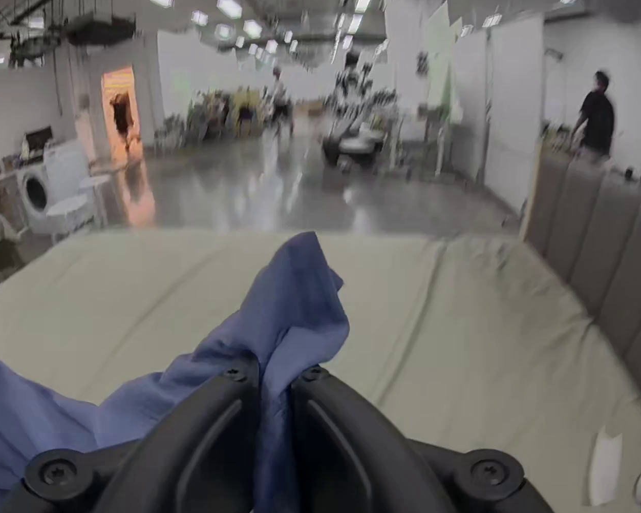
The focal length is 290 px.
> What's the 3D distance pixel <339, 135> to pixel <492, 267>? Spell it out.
three hundred forty-four centimetres
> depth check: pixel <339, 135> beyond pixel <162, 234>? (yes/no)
yes
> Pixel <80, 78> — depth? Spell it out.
four hundred sixty-eight centimetres
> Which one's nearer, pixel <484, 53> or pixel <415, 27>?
pixel <484, 53>
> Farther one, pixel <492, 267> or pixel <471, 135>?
pixel <471, 135>
